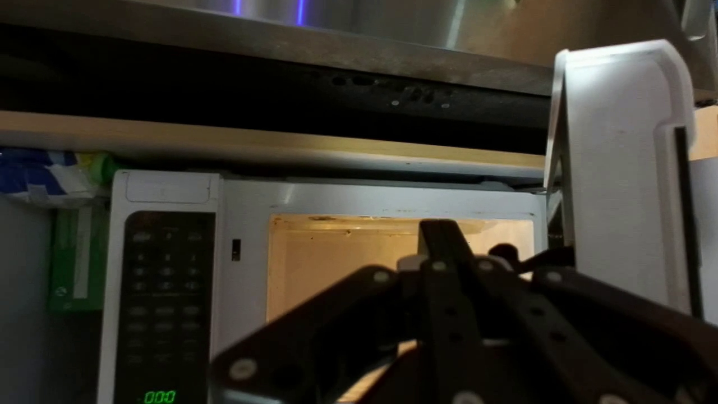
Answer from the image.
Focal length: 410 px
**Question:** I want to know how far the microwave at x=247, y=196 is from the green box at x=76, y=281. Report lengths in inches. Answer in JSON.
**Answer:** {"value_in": 10.7}

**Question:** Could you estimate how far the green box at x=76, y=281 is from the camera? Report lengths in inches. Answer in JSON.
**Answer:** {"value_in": 20.5}

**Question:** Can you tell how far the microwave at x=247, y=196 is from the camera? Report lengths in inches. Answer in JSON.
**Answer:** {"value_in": 17.4}

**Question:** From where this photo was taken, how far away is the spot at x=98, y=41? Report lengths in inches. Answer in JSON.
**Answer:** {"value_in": 12.9}

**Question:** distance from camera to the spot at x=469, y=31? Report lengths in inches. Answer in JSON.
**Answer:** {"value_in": 13.8}

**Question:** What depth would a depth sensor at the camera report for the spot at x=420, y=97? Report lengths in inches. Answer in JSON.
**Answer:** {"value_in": 17.8}

